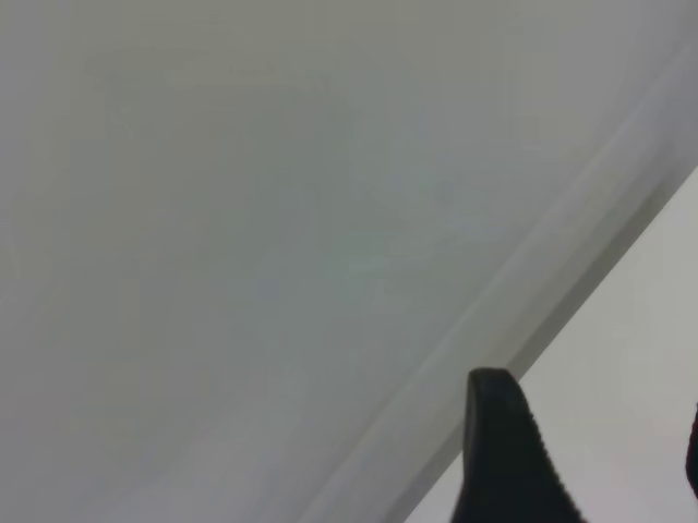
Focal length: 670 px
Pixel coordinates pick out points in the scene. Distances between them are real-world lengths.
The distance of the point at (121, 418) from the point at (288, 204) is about 18 centimeters.
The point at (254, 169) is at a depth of 43 centimeters.
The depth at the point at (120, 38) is 35 centimeters.
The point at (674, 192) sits 78 centimeters from the camera.
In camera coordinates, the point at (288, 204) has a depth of 46 centimeters.
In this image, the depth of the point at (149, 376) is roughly 44 centimeters.
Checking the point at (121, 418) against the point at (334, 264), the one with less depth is the point at (121, 418).
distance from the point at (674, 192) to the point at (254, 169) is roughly 56 centimeters
